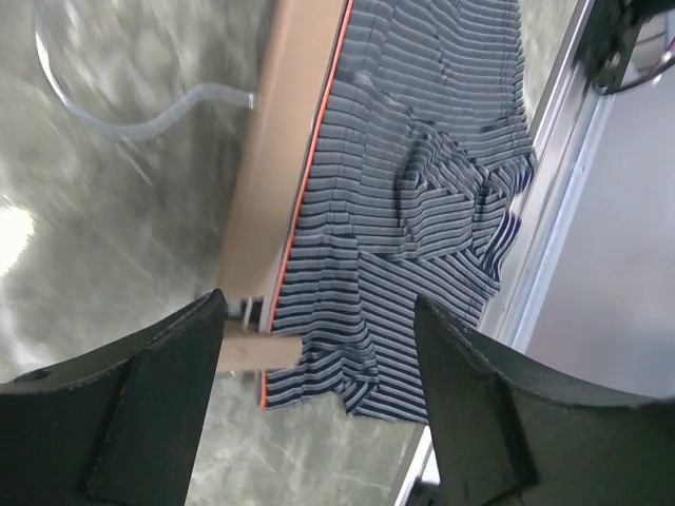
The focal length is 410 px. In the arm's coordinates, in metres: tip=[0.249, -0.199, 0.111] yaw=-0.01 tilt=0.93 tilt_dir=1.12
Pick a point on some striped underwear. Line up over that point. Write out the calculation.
Striped underwear: at (423, 158)
Where the gripper would land: (255, 281)
Gap right in the picture ~ 0.134 m
Gap up in the picture ~ 0.077 m
Picture right, in the arm's axes = (cos(yaw), sin(yaw)) = (cos(-0.01), sin(-0.01)) = (1.000, -0.010)
Picture up, in the arm's axes = (-sin(yaw), cos(yaw)) = (0.010, 1.000)
Move = gap right * picture right + gap up * picture up = 0.134 * (1.000, -0.010) + 0.077 * (0.010, 1.000) = (0.135, 0.076) m
Target = tip + move = (0.249, -0.199) + (0.135, 0.076) = (0.384, -0.123) m
Length of the move = sqrt(0.135**2 + 0.076**2) = 0.155 m
Lined up before moving (within 0.02 m)? 0.155 >= 0.02, so no
